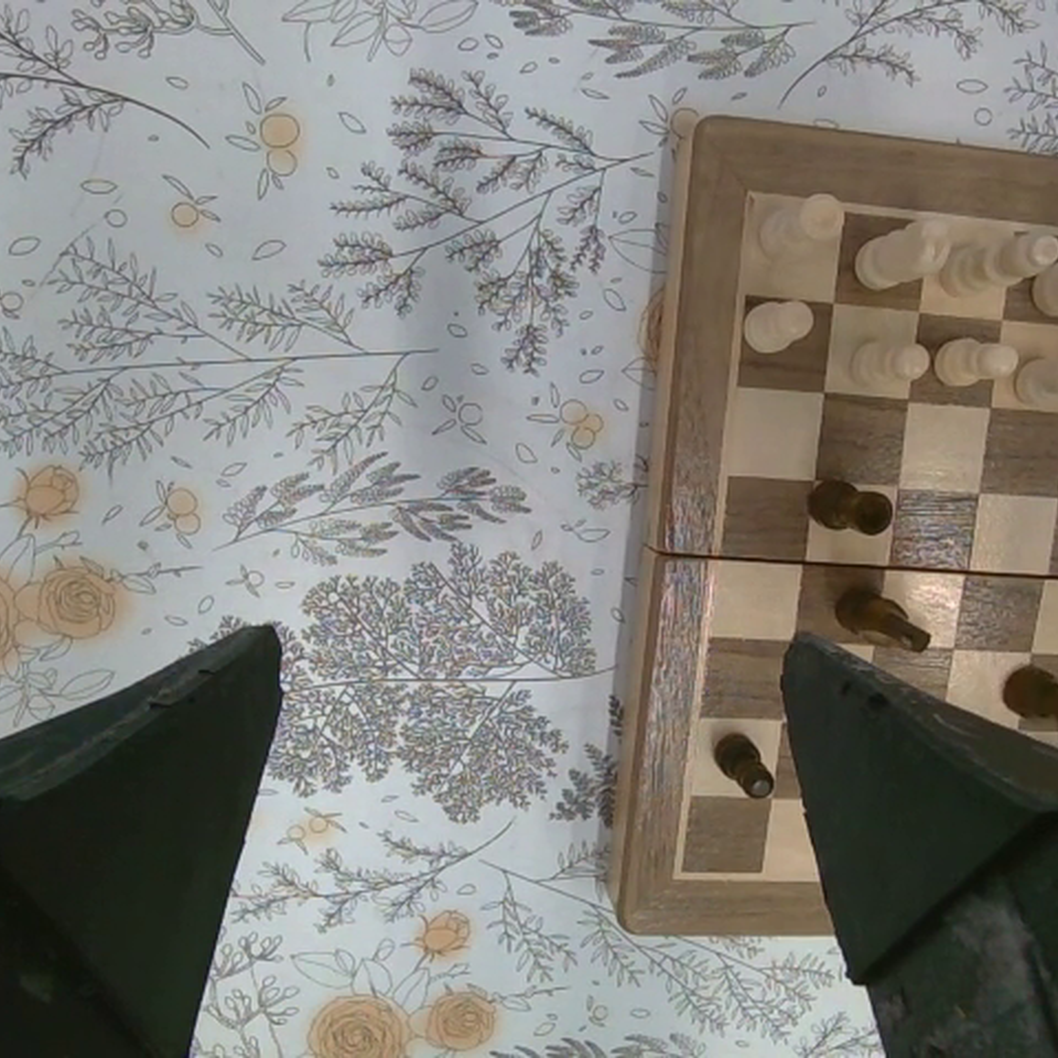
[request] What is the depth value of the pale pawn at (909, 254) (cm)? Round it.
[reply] 26cm.
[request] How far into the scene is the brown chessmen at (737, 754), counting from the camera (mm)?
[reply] 300mm.
